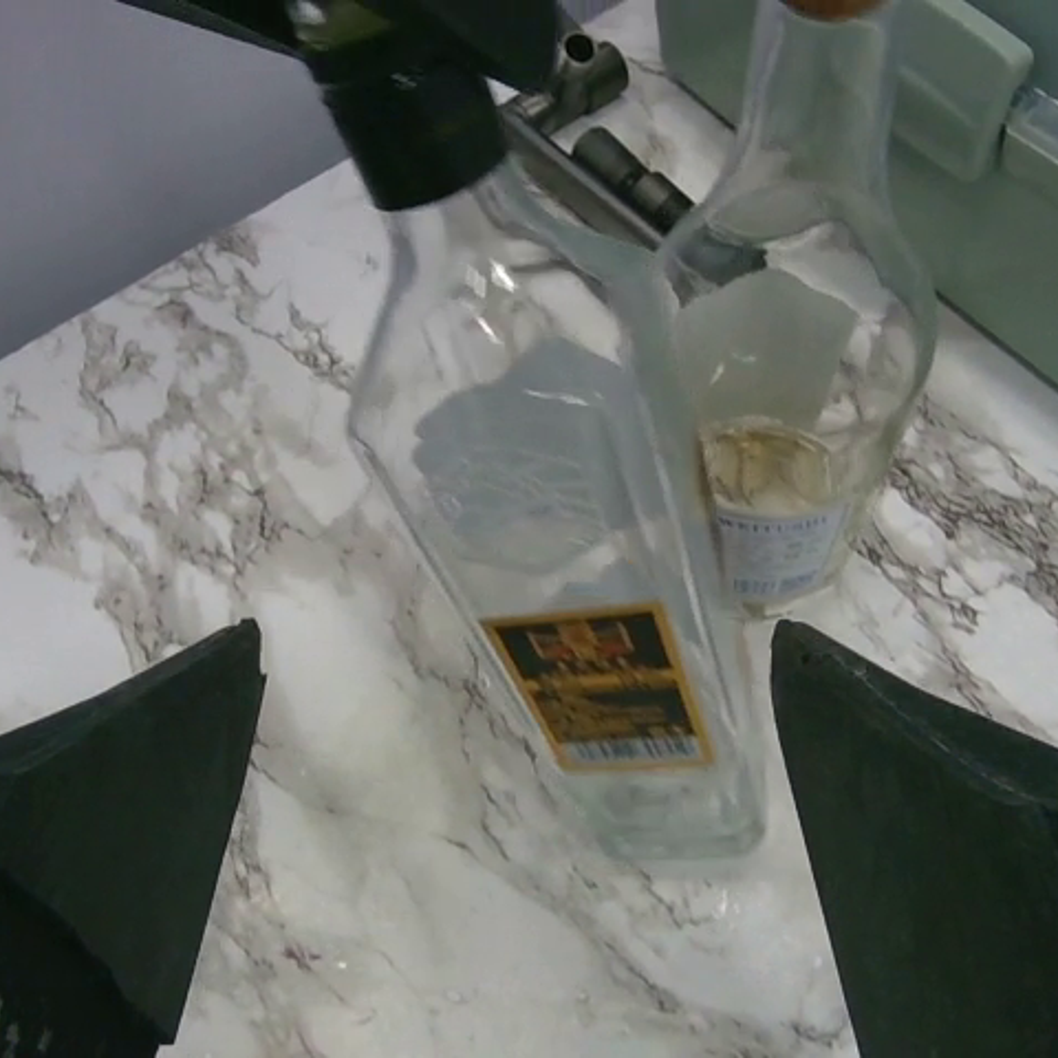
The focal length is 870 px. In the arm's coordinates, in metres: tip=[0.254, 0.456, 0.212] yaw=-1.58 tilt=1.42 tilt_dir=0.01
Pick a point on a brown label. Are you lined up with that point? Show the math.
Brown label: at (600, 682)
Going straight down, the gripper lands at: (589, 866)
Gap right in the picture ≈ 0.012 m
Gap up in the picture ≈ 0.018 m
Picture right, in the arm's axes = (cos(yaw), sin(yaw)) = (cos(-1.58), sin(-1.58)) = (-0.009, -1.000)
Picture up, in the arm's axes = (-sin(yaw), cos(yaw)) = (1.000, -0.009)
Move = gap right × picture right + gap up × picture up = 0.012 × (-0.009, -1.000) + 0.018 × (1.000, -0.009) = (0.018, -0.012) m
New position = tip + move = (0.254, 0.456) + (0.018, -0.012) = (0.272, 0.444) m
Length of the move = √(0.018² + (-0.012)²) = 0.022 m
Lined up (within 0.02 m)? 0.022 ≥ 0.02, so no
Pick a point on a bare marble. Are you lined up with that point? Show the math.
Bare marble: at (146, 483)
Going straight down, the gripper lands at: (589, 866)
Gap right in the picture ≈ -0.210 m
Gap up in the picture ≈ 0.180 m
Picture right, in the arm's axes = (cos(yaw), sin(yaw)) = (cos(-1.58), sin(-1.58)) = (-0.009, -1.000)
Picture up, in the arm's axes = (-sin(yaw), cos(yaw)) = (1.000, -0.009)
Move = gap right × picture right + gap up × picture up = -0.210 × (-0.009, -1.000) + 0.180 × (1.000, -0.009) = (0.182, 0.208) m
New position = tip + move = (0.254, 0.456) + (0.182, 0.208) = (0.436, 0.664) m
Length of the move = √(0.182² + 0.208²) = 0.276 m
Lined up (within 0.02 m)? 0.276 ≥ 0.02, so no
